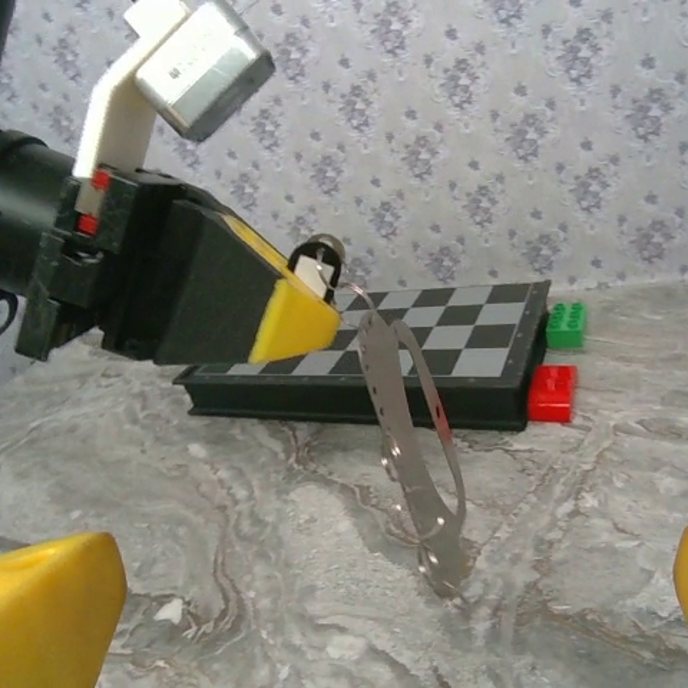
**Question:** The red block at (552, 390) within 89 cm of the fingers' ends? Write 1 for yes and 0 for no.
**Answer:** 1

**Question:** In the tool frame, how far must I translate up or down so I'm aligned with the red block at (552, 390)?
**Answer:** down by 15.0 cm

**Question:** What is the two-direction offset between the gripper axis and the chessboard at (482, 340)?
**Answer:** right by 7.9 cm, down by 13.5 cm

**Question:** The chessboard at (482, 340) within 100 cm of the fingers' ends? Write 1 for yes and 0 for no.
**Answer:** 1

